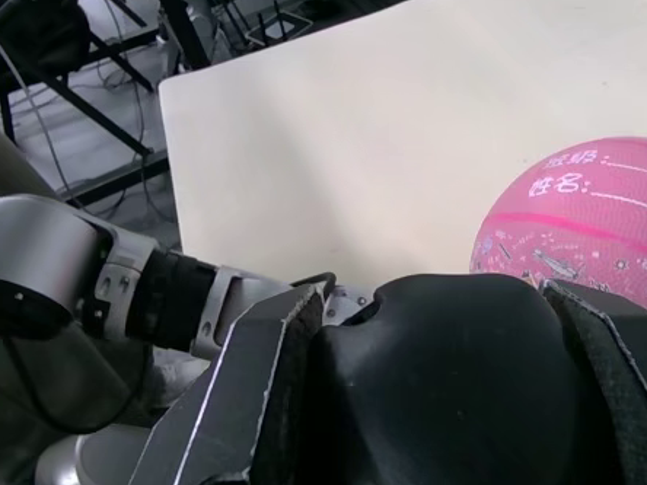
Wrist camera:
Q: does the camera sit more than 60 cm from the surface at (507, 216)
A: no
Q: Is the surface at (560, 433) less than 3 cm from the camera?
A: no
Q: How far off is the surface at (456, 350) from whoever took this picture, in cm? Number only.
A: 7.3
Q: What's the depth to the surface at (83, 235), in cm? Number only.
A: 34.2
Q: How far into the scene is the surface at (212, 274), counting from the camera, in cm? Number only.
A: 35.5
Q: Give the depth of the surface at (263, 340) relative to the camera. In cm, please. Number only.
A: 7.6
